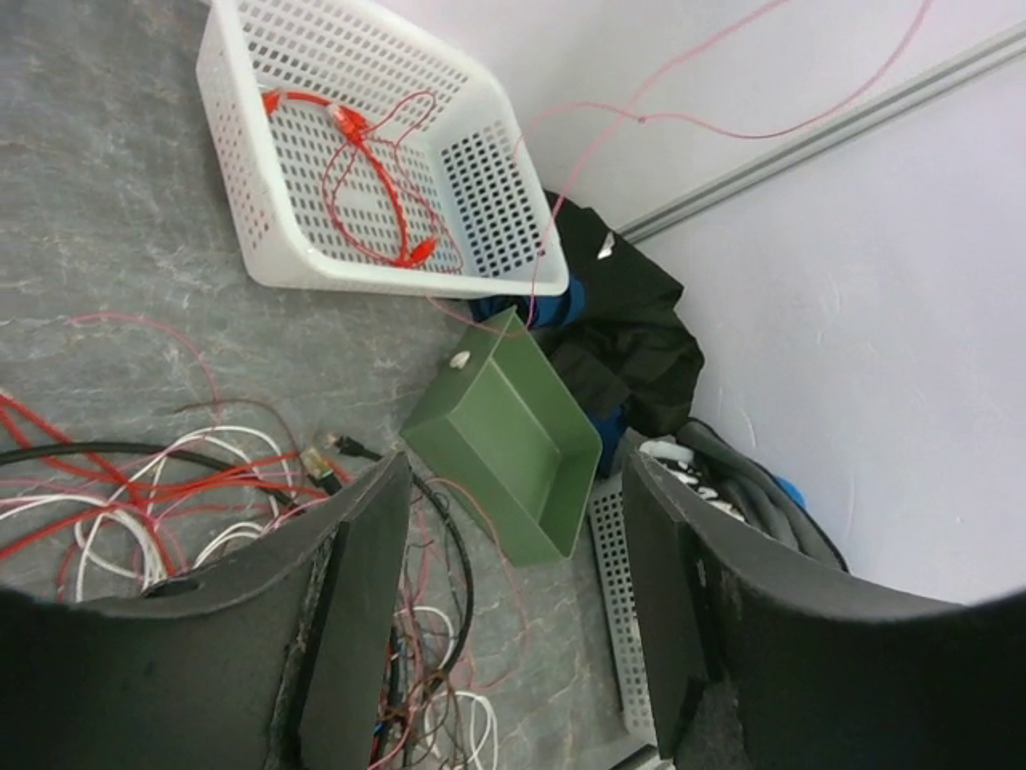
Of the green box and the white basket at 350,52, the more distant from the viewpoint is the green box.
To fit around the green box, the fingers should spread 0.21 m.
